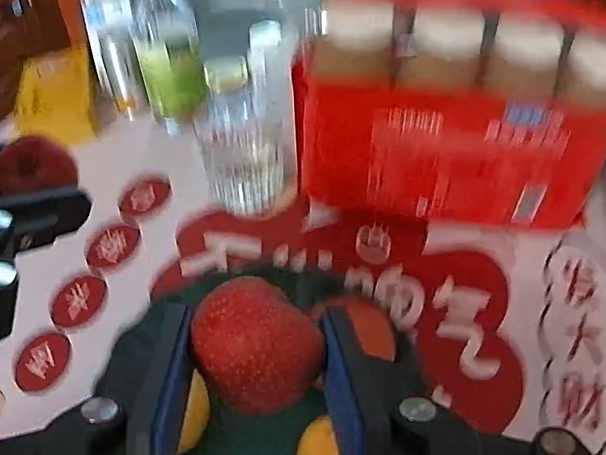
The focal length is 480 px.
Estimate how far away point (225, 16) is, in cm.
54.3
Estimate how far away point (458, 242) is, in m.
0.41
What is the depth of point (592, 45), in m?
0.29
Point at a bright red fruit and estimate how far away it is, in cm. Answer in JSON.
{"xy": [255, 347], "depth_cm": 9.8}
